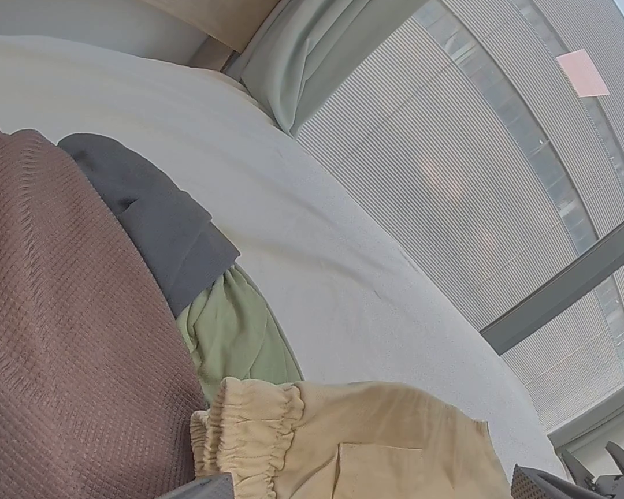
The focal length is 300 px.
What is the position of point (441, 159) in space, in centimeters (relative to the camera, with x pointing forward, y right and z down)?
(108.4, 47.6, -36.1)

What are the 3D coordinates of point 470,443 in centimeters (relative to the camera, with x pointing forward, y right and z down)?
(30.7, 21.0, 25.6)

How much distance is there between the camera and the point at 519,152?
1020 millimetres

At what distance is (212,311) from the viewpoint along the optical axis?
0.171m

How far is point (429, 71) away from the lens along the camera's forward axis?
0.986 metres

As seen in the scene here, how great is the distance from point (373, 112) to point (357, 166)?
0.205m

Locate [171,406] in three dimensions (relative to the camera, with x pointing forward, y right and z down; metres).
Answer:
(0.116, -0.064, 0.065)

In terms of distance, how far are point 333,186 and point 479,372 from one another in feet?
2.225

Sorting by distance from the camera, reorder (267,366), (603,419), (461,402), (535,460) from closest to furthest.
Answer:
(267,366) → (461,402) → (535,460) → (603,419)

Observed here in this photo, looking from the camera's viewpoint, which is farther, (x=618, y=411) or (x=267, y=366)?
(x=618, y=411)

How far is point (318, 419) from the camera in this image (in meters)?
0.125

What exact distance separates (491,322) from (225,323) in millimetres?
1472

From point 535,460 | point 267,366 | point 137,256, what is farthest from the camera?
point 535,460

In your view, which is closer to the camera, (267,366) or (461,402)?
(267,366)

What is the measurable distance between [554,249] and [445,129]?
0.753 meters

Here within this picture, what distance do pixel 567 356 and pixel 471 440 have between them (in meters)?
1.460

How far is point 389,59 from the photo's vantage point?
3.246 feet

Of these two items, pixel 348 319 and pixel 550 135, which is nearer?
pixel 348 319

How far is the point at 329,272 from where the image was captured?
0.415 m

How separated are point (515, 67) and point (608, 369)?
1.736m

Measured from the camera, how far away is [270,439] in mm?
107

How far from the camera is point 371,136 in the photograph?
1.094 m

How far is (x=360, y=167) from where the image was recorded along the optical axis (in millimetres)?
1140
